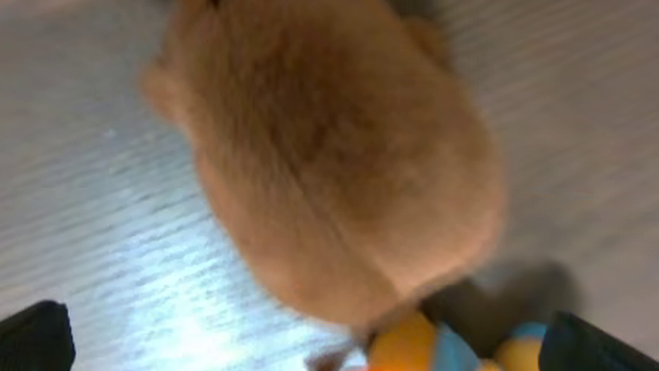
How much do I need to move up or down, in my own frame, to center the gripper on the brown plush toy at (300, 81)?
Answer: up 0.043 m
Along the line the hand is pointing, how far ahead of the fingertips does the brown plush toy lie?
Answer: 0.035 m
